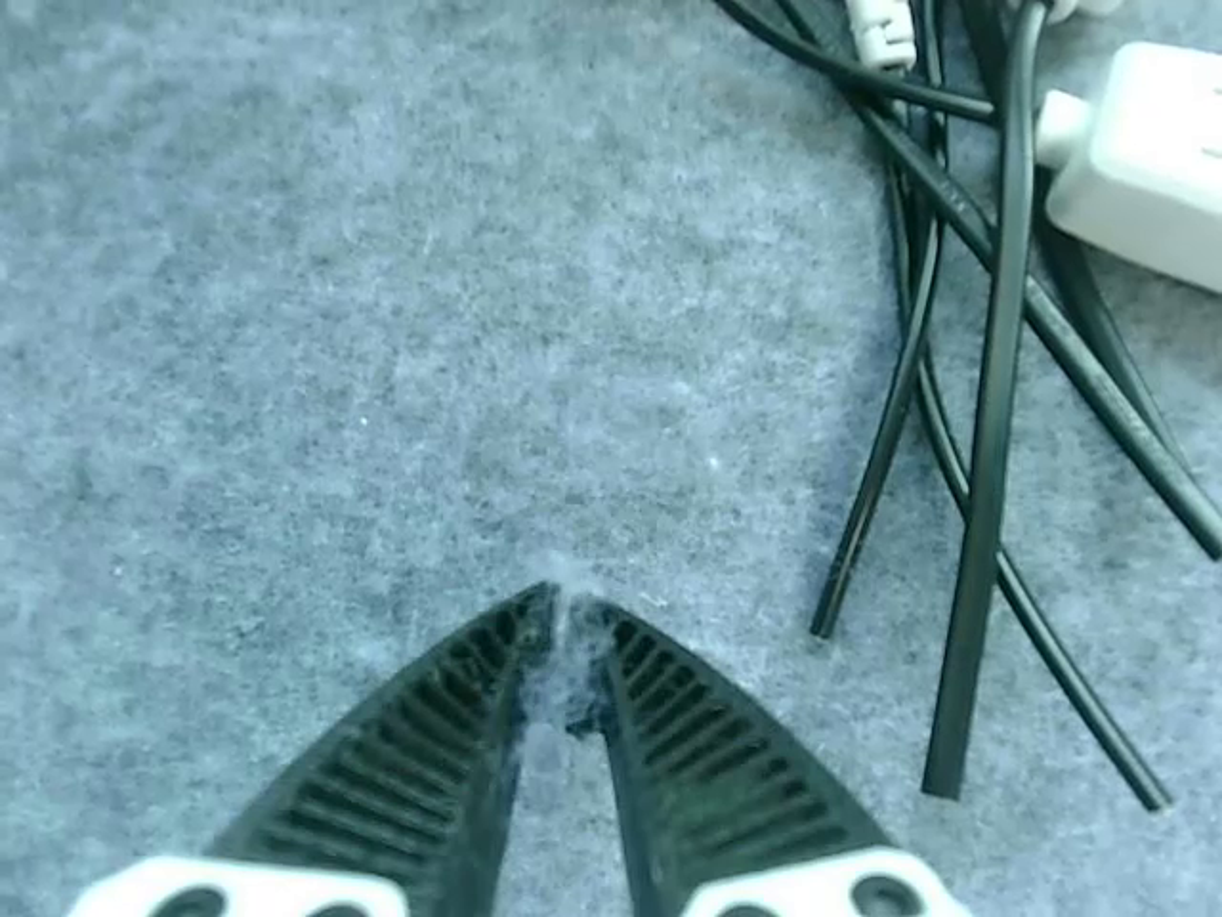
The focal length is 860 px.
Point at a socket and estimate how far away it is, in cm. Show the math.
Pixel: (1146, 161)
Edge pixels: (1128, 44), (1128, 260)
Size in pixels = 260 - 44 = 216 px
Physical size ≈ 3.4 cm
Depth = focal length · physical size / size in pixels = 860 · 3.4 / 216 = 13.5 cm
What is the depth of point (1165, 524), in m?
0.147
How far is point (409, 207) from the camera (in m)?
0.157
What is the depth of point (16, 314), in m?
0.154
